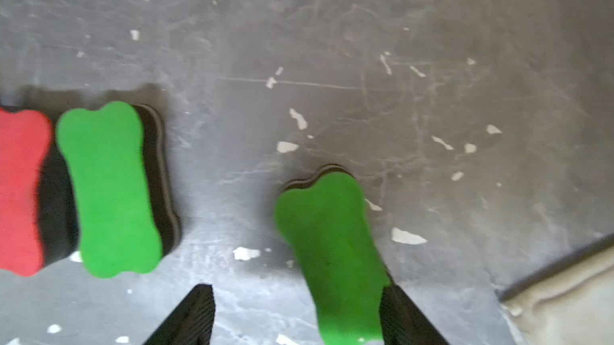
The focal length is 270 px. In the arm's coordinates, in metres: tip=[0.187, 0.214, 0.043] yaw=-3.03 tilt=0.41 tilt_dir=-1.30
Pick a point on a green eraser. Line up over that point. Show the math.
Green eraser: at (320, 213)
Going straight down, the gripper lands at: (296, 271)
Offset right in the image ≈ 0.010 m
Offset up in the image ≈ 0.024 m
Image right, in the arm's axes = (cos(yaw), sin(yaw)) = (cos(-3.03), sin(-3.03)) = (-0.994, -0.111)
Image up, in the arm's axes = (-sin(yaw), cos(yaw)) = (0.111, -0.994)
Move = offset right * image right + offset up * image up = 0.010 * (-0.994, -0.111) + 0.024 * (0.111, -0.994) = (-0.007, -0.025) m
Goal = tip + move = (0.187, 0.214) + (-0.007, -0.025) = (0.180, 0.189) m
Length of the move = sqrt((-0.007)^2 + (-0.025)^2) = 0.026 m
Already lined up (within 0.02 m)? 0.026 >= 0.02, so no
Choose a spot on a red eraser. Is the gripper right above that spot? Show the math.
Red eraser: at (7, 138)
Going straight down, the gripper lands at: (296, 271)
Offset right in the image ≈ -0.128 m
Offset up in the image ≈ 0.052 m
Image right, in the arm's axes = (cos(yaw), sin(yaw)) = (cos(-3.03), sin(-3.03)) = (-0.994, -0.111)
Image up, in the arm's axes = (-sin(yaw), cos(yaw)) = (0.111, -0.994)
Move = offset right * image right + offset up * image up = -0.128 * (-0.994, -0.111) + 0.052 * (0.111, -0.994) = (0.133, -0.037) m
Goal = tip + move = (0.187, 0.214) + (0.133, -0.037) = (0.320, 0.177) m
Length of the move = sqrt(0.133^2 + (-0.037)^2) = 0.138 m
Lined up (within 0.02 m)? 0.138 >= 0.02, so no
